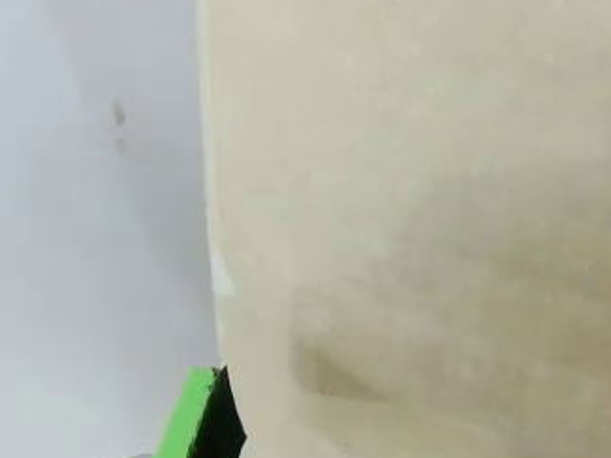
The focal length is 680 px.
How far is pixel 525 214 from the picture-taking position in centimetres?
9.6

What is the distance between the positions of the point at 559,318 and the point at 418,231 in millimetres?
34

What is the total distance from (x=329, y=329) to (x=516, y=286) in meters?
0.057

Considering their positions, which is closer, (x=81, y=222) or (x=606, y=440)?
(x=606, y=440)

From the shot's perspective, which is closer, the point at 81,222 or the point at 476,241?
the point at 476,241

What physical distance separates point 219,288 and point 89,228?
171 millimetres

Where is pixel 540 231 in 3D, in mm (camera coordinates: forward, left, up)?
(95, -34, -1)

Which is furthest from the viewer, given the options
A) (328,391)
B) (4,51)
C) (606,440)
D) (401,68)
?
(4,51)

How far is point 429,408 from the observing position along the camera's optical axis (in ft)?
0.406

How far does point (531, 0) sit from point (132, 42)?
0.734 feet

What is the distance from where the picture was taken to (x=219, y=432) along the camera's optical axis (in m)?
0.130

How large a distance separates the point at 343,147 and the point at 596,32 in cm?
5.8

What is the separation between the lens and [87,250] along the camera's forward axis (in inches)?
13.01

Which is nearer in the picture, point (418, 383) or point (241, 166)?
point (418, 383)

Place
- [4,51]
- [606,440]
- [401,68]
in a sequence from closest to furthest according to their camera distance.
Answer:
1. [606,440]
2. [401,68]
3. [4,51]

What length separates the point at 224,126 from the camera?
0.159m

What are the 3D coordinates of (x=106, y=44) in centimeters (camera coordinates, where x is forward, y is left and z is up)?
(28.8, 9.0, 8.1)

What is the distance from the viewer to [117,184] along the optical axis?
1.017 feet

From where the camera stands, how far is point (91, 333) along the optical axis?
0.349m

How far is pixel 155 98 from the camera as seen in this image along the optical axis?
11.33 inches

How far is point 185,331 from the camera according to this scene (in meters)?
0.323

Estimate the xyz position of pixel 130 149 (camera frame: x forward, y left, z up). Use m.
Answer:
(0.301, 0.079, 0.035)

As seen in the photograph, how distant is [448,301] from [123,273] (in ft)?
0.793
